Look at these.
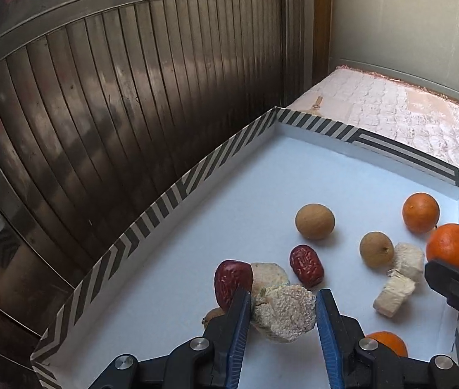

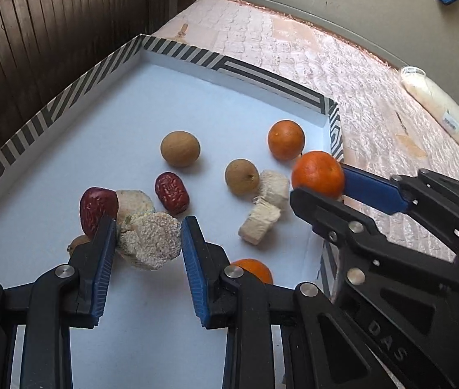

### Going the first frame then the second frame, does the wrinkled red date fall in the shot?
no

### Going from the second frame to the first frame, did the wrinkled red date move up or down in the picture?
down

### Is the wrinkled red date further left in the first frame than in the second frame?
no

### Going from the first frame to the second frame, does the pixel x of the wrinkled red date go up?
no

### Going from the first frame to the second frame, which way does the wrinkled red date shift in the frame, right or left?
left

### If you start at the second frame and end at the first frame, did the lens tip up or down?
up

